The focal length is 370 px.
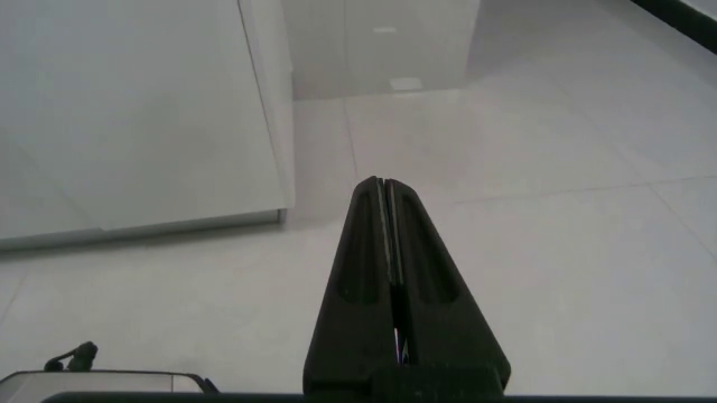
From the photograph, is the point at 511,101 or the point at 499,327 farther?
the point at 511,101

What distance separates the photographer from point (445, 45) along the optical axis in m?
1.14

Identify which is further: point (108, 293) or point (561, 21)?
point (561, 21)

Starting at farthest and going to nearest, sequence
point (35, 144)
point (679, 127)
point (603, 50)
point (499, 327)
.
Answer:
point (603, 50) → point (679, 127) → point (499, 327) → point (35, 144)

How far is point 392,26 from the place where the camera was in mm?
1071

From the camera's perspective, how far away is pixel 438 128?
1096mm

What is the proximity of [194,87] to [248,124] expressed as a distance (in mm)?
96

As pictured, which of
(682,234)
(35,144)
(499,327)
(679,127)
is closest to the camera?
(35,144)

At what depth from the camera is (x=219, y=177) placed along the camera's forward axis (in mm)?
683

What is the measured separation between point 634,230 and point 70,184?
1207 millimetres

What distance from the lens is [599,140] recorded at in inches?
41.38

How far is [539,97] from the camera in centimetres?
117.4

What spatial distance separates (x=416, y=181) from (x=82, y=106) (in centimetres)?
71.1

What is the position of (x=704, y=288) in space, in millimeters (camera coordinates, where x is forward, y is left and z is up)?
(767, -732, -185)

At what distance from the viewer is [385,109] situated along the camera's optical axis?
115.1 cm

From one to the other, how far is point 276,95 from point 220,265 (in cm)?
39.9

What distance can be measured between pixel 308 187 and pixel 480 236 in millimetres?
440

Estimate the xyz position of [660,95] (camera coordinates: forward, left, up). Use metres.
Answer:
(1.165, -0.974, 0.337)

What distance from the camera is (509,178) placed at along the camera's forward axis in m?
0.97

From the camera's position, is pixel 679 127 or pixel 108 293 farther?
pixel 679 127

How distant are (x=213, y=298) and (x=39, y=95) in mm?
456

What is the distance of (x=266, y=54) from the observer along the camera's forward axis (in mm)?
586

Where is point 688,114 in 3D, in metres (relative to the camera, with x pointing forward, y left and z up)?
(1.110, -1.012, 0.263)
